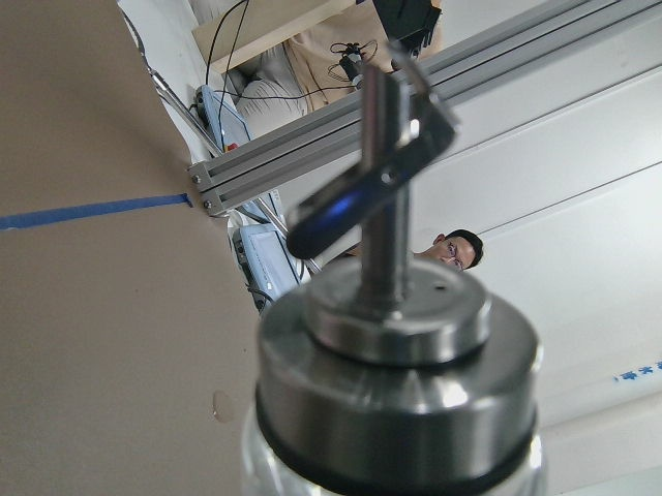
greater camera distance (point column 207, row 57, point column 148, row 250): Point column 207, row 57
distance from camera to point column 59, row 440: 10.8 in
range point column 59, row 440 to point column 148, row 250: 7.7 in
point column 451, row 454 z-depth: 5.2 in
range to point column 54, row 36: 16.9 in
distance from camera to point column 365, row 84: 5.7 in
